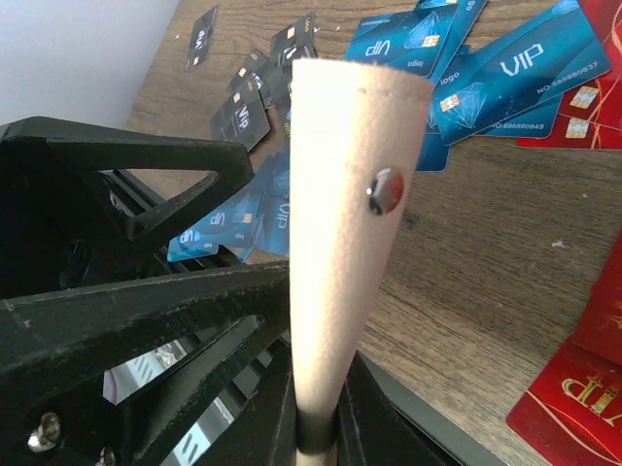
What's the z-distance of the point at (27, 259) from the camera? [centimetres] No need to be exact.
12 centimetres
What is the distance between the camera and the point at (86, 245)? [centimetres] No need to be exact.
17 centimetres
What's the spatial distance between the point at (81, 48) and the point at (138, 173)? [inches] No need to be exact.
9 inches
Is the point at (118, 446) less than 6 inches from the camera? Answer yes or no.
yes
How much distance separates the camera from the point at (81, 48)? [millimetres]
571 millimetres
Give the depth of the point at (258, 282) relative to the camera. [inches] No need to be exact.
3 inches
